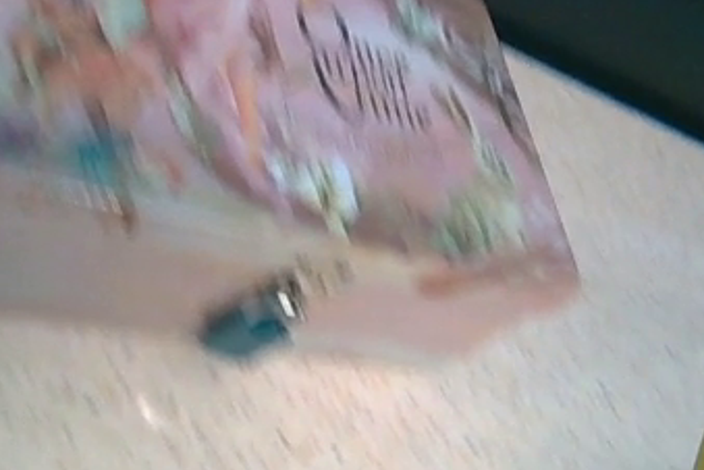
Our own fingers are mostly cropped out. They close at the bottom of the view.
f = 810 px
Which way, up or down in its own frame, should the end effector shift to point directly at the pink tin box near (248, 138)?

down

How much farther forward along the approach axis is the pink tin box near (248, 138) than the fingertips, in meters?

0.183 m

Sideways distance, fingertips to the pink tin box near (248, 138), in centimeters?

1.6 cm to the left

